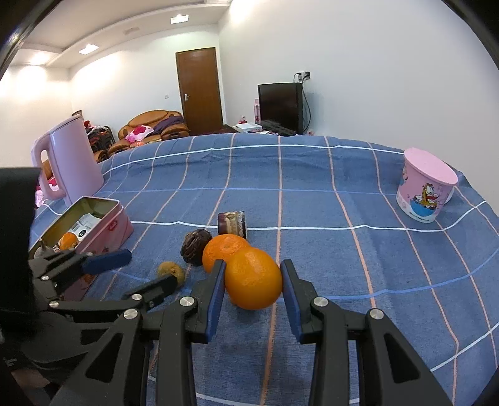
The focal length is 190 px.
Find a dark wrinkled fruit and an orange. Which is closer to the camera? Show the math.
Dark wrinkled fruit: at (196, 240), depth ≈ 17.4 cm
Orange: at (253, 278), depth ≈ 10.0 cm
Comparison: 10.0 < 17.4
Closer: orange
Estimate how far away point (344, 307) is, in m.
0.13
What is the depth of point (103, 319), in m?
0.08
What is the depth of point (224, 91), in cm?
353.0
